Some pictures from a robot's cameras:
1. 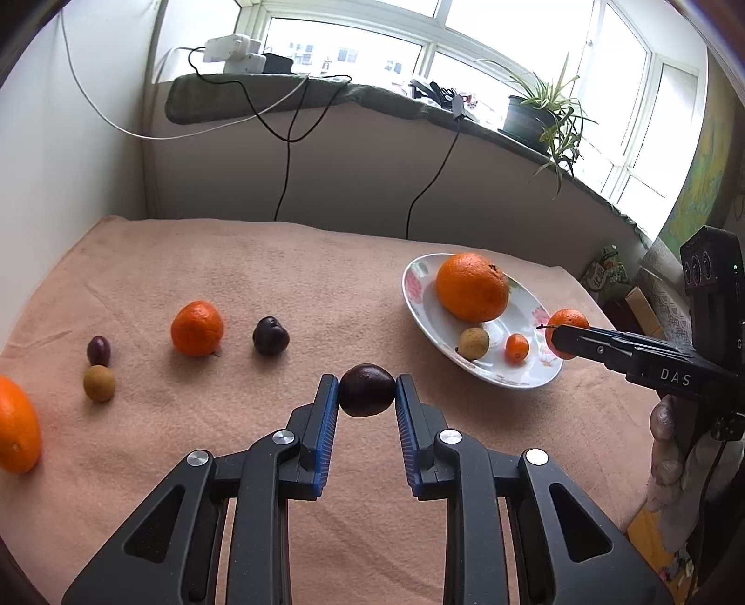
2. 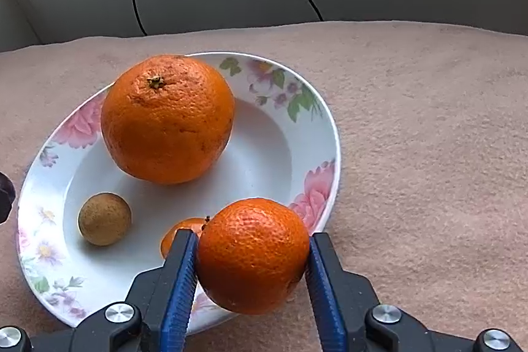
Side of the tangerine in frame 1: left.
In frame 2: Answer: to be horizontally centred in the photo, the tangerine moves right.
